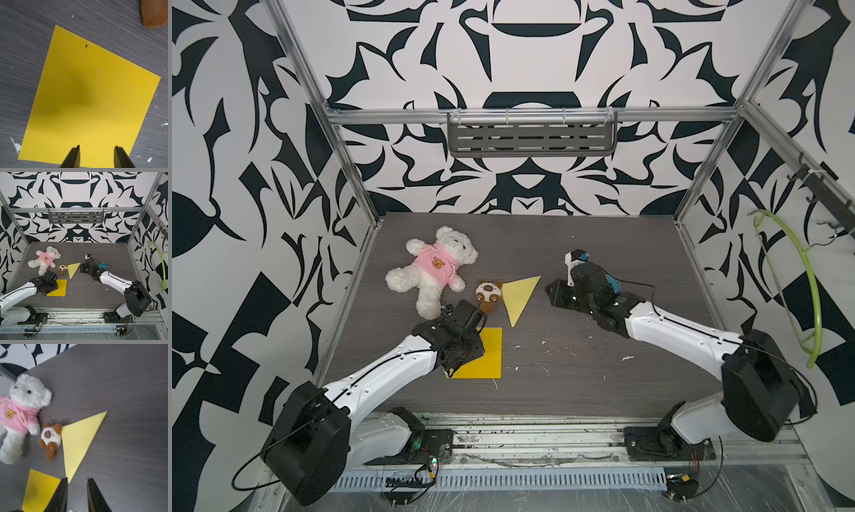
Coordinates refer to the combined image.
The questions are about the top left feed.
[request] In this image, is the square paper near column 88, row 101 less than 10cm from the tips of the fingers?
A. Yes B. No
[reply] A
